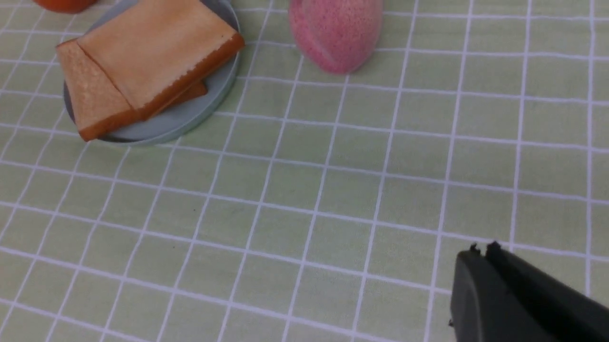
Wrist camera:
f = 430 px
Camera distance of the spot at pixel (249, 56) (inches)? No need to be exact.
17 in
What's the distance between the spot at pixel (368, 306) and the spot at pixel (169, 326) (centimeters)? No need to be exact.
15 cm
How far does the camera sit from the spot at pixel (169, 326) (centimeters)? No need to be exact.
33 cm
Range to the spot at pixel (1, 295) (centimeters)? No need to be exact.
38 cm
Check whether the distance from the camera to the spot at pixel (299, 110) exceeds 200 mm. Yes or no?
yes
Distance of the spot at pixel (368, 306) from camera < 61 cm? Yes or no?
yes
